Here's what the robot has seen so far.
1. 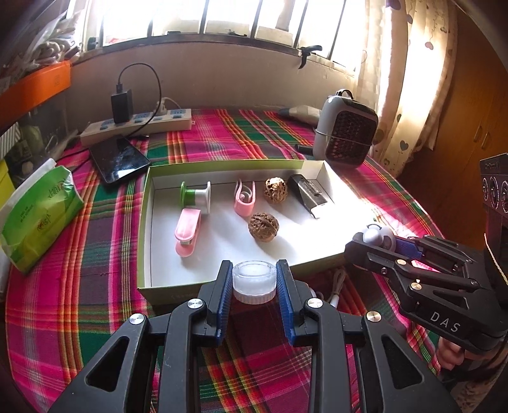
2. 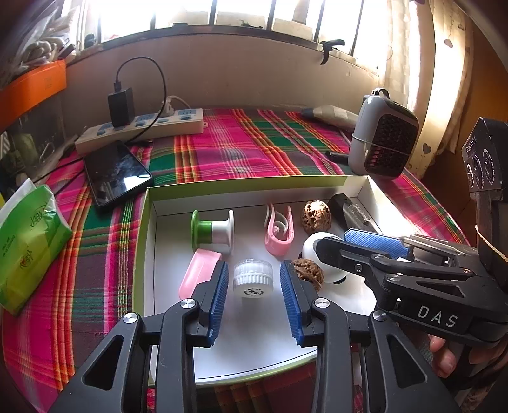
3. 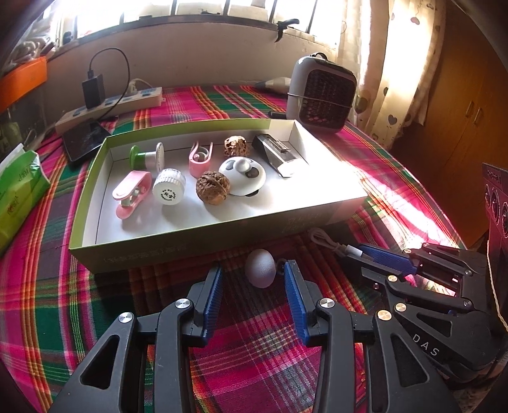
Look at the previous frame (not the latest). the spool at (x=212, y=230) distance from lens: 14 cm
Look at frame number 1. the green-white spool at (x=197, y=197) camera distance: 19 cm
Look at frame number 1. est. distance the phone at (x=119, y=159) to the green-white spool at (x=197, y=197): 17 cm
